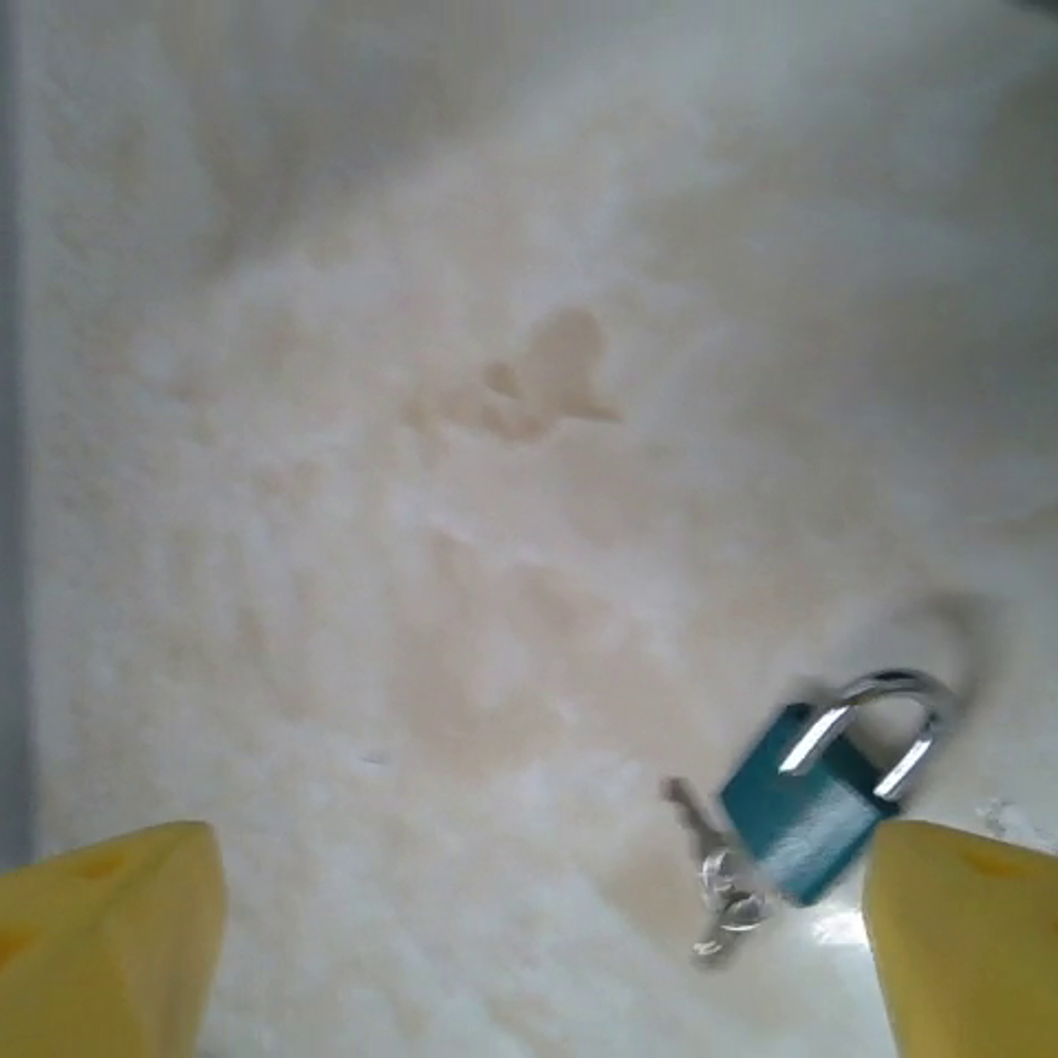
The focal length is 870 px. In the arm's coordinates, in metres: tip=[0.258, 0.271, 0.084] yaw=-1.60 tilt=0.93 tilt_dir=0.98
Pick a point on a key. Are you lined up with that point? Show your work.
Key: at (710, 867)
Spot straight below the gripper: (883, 747)
Gap right in the picture ≈ -0.035 m
Gap up in the picture ≈ -0.030 m
Picture right, in the arm's axes = (cos(yaw), sin(yaw)) = (cos(-1.60), sin(-1.60)) = (-0.029, -1.000)
Picture up, in the arm's axes = (-sin(yaw), cos(yaw)) = (1.000, -0.029)
Move = gap right × picture right + gap up × picture up = -0.035 × (-0.029, -1.000) + (-0.030) × (1.000, -0.029) = (-0.029, 0.036) m
Goal = tip + move = (0.258, 0.271) + (-0.029, 0.036) = (0.229, 0.307) m
Length of the move = √((-0.029)² + 0.036²) = 0.046 m
Lined up (within 0.02 m)? 0.046 ≥ 0.02, so no
